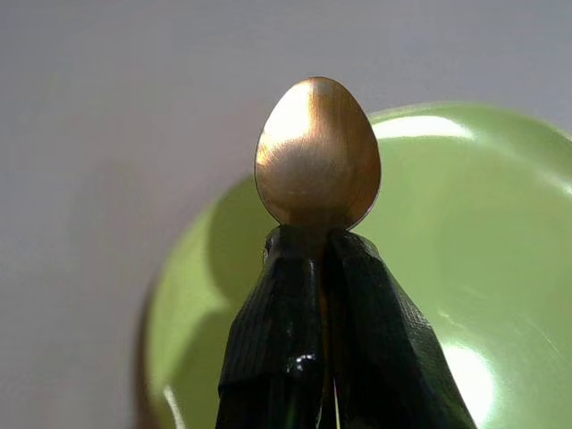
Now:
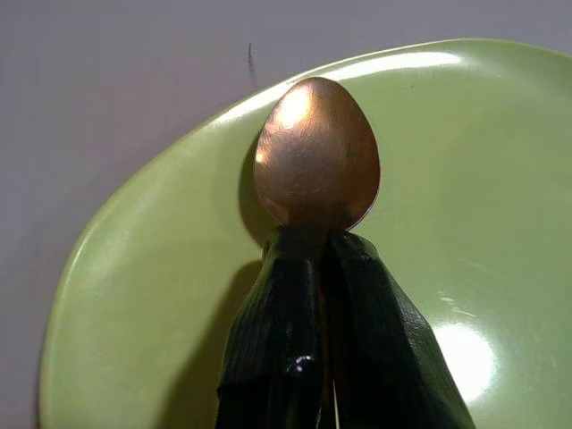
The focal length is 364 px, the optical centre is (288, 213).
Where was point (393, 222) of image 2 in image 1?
[395, 242]
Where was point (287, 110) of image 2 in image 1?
moved
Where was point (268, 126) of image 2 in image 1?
moved
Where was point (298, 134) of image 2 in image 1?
moved
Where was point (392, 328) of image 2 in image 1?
on the gripper
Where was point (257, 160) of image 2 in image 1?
moved
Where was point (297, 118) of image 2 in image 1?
moved
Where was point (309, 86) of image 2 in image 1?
moved
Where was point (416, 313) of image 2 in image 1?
on the gripper
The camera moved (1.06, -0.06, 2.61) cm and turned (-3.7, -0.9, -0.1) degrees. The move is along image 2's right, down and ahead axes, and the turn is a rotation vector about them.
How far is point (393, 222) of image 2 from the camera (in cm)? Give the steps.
Match in image 1: (395, 242)
Lens distortion: small
Without the rotation = (395, 242) rotated by (3.7, 0.9, 0.1) degrees = (401, 219)
Parallax in x = 401 - 393 = 8 px, too small to triangulate
Depth ≈ 12.2 cm
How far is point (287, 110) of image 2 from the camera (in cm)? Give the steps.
Match in image 1: it moved, so can't triangulate
Depth ≈ 11.8 cm
